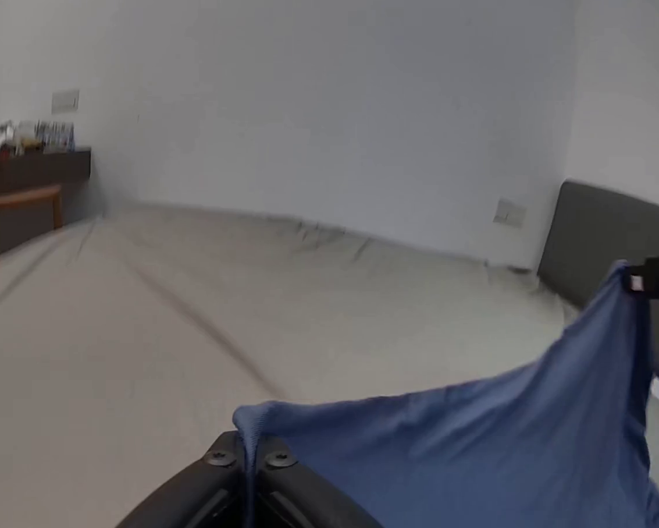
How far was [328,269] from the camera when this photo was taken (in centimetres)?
93.1

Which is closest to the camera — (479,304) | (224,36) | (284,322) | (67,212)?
(284,322)

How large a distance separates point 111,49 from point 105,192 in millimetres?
710

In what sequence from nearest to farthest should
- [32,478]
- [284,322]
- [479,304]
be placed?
[32,478] → [284,322] → [479,304]

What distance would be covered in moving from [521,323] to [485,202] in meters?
0.755

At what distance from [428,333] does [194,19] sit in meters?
1.483

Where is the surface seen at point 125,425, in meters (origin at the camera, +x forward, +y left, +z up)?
(0.293, 0.223, -0.184)

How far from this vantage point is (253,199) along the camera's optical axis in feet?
4.555

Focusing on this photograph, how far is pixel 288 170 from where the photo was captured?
136.1cm

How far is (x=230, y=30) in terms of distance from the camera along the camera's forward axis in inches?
44.99

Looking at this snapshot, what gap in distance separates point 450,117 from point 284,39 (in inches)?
30.15

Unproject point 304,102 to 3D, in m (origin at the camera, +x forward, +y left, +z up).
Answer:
(1.276, 0.078, 0.667)

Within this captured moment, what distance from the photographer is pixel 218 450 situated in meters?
0.086

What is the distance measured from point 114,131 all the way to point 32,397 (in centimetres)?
138.4

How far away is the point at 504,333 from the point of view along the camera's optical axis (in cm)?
78.6

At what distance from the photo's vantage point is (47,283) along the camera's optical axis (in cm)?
51.4

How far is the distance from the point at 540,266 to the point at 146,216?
183.6 centimetres

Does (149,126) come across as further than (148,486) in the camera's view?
Yes

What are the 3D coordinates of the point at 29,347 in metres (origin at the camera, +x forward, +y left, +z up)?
(0.339, 0.438, -0.121)

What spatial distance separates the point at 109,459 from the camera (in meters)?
0.245

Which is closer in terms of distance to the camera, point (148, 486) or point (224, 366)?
point (148, 486)

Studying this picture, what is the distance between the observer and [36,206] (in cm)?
93.5

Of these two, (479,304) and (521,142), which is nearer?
(479,304)
